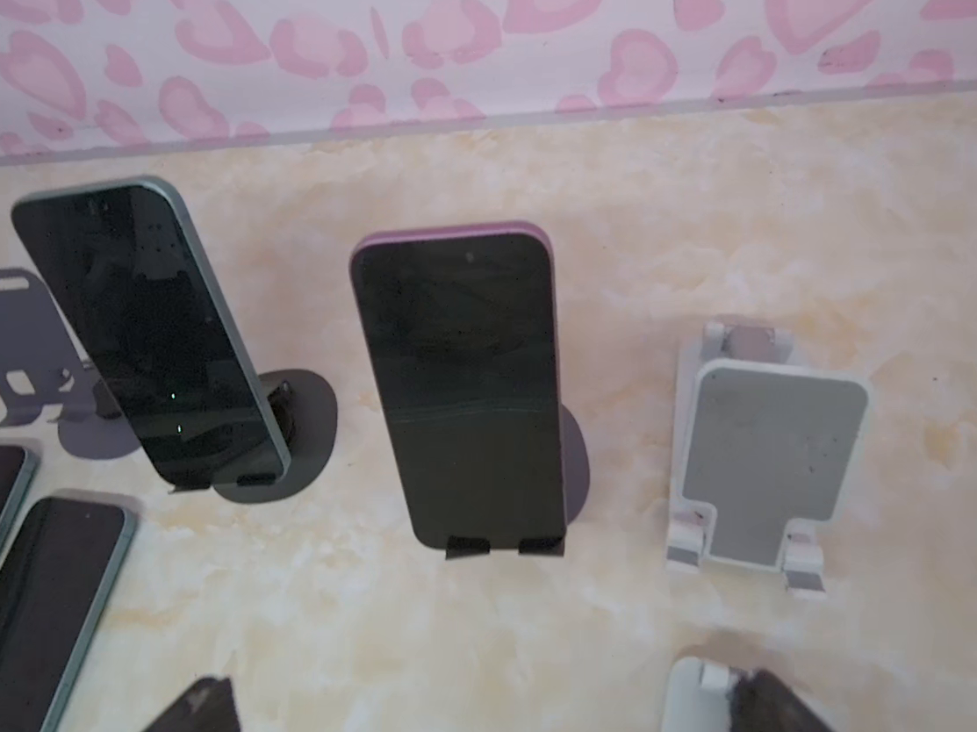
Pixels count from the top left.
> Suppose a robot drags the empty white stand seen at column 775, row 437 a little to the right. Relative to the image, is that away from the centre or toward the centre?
away from the centre
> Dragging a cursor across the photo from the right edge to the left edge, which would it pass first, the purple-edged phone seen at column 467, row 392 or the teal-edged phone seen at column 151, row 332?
the purple-edged phone
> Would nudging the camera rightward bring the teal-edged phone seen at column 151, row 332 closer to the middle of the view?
no
